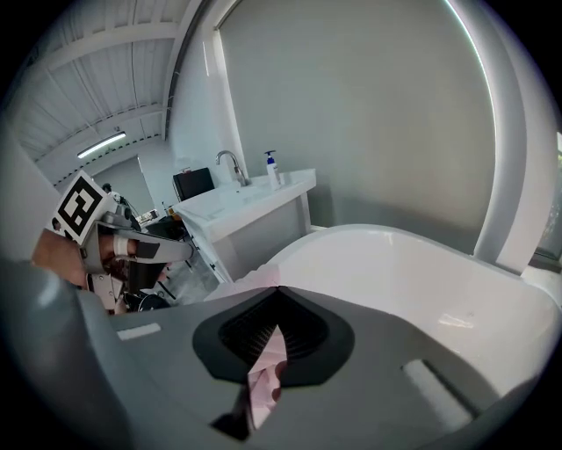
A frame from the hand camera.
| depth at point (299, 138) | 664 mm |
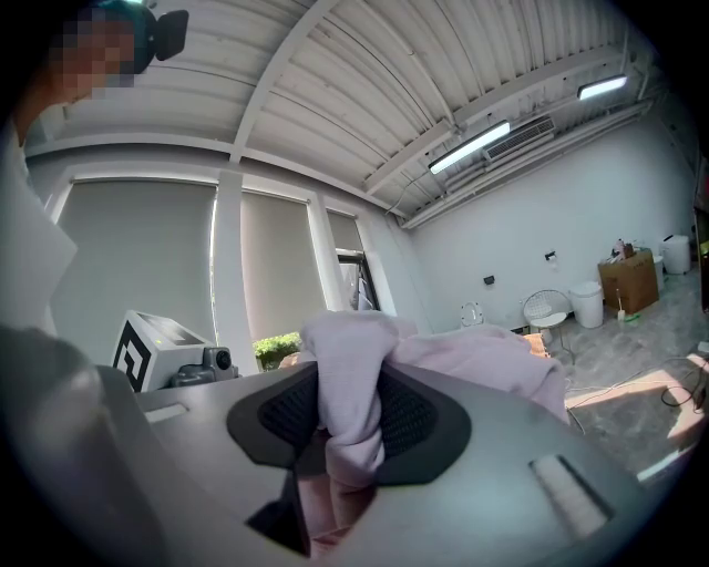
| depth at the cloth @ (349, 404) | 78 mm |
